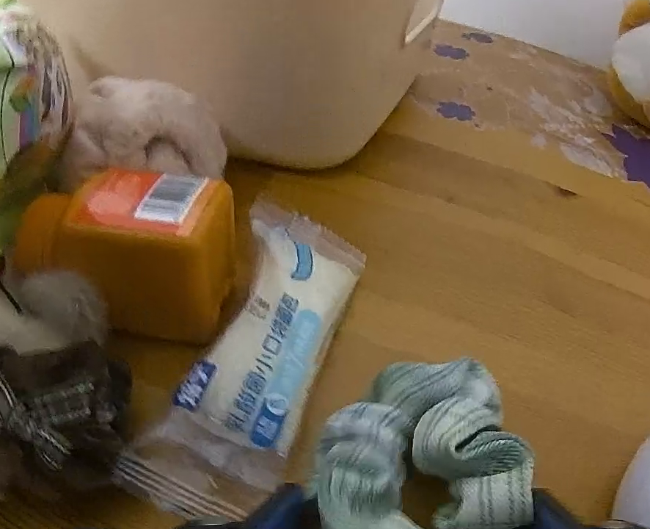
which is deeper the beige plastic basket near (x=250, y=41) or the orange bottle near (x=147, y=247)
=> the beige plastic basket
